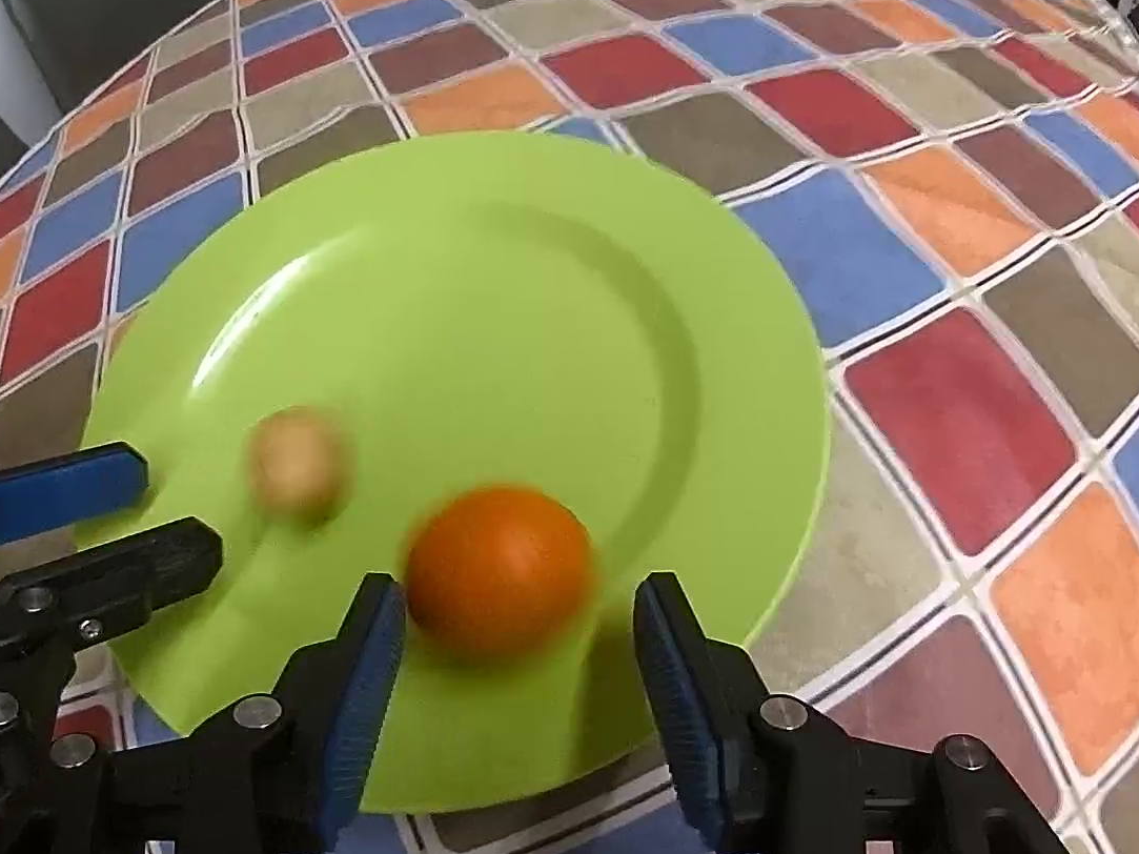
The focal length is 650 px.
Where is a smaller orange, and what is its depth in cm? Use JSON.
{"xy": [500, 570], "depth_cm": 12.3}
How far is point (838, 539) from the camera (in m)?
0.15
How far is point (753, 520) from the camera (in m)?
0.14
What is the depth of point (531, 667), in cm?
13.3
